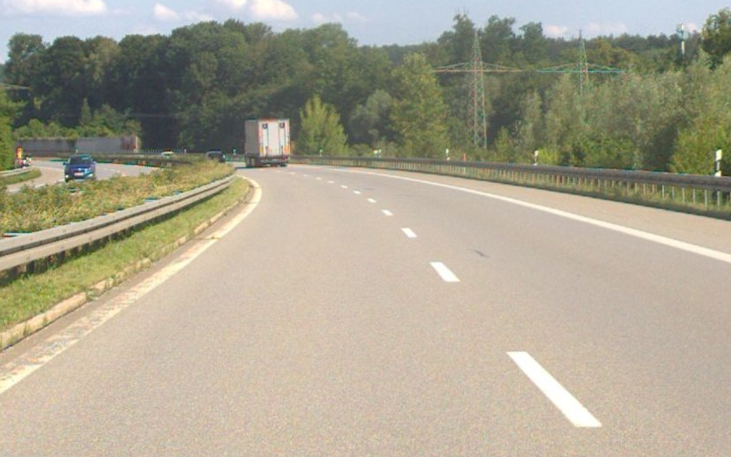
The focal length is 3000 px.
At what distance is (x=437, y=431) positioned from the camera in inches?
641

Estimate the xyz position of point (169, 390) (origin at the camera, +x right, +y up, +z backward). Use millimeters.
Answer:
(-1245, -1020, -19070)

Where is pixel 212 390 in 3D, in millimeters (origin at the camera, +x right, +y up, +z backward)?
(-973, -1017, -19045)

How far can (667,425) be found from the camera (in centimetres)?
1645

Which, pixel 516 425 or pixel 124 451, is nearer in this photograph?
pixel 124 451

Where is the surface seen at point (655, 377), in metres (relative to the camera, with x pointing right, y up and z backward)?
(1.88, -0.96, -19.45)

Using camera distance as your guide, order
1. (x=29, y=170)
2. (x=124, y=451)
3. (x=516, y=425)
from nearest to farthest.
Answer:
1. (x=124, y=451)
2. (x=516, y=425)
3. (x=29, y=170)

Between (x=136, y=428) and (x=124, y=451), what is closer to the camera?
(x=124, y=451)

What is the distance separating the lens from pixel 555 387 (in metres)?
19.0

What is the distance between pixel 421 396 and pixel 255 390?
1.22 metres

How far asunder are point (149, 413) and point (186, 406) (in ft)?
2.04

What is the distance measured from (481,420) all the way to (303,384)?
2942 millimetres

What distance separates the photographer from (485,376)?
19602 millimetres

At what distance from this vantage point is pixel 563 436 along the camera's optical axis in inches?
625

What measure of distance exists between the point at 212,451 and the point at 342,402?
2.82 meters

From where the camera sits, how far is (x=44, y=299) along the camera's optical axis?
93.9 feet

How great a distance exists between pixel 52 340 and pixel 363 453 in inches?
396

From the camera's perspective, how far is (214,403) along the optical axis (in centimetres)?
1823

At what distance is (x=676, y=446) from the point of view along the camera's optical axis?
49.9ft

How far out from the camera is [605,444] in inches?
610

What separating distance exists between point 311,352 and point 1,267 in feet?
16.2

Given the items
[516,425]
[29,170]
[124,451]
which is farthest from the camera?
[29,170]

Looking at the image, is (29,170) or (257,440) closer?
(257,440)
